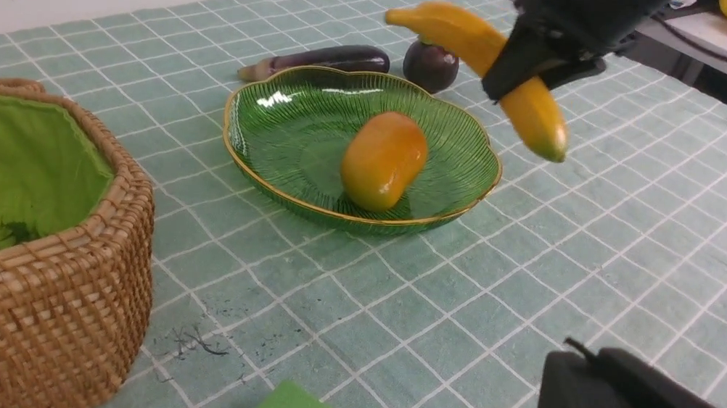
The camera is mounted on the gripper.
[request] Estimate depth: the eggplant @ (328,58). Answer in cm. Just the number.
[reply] 71.7
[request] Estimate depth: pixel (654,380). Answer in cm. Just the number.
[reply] 10.1
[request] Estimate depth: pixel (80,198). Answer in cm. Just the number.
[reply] 38.3
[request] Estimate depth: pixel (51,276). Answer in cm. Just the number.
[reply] 29.2
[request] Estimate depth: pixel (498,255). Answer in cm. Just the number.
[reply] 56.7
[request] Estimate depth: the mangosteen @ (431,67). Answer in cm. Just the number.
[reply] 74.6
